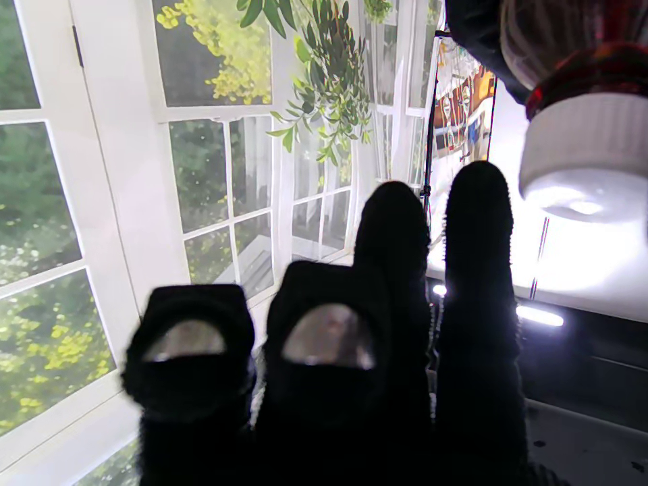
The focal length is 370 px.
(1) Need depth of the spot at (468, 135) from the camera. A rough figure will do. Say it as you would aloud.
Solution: Two hundred eighty centimetres.
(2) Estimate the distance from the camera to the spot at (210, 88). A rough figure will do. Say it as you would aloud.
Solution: Fifty-three centimetres.
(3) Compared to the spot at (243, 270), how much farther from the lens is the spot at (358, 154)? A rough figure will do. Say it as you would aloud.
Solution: Twenty-five centimetres.
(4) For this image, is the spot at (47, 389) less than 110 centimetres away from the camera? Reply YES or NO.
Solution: YES.
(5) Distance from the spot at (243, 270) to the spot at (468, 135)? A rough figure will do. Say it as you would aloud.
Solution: Two hundred sixty-two centimetres.
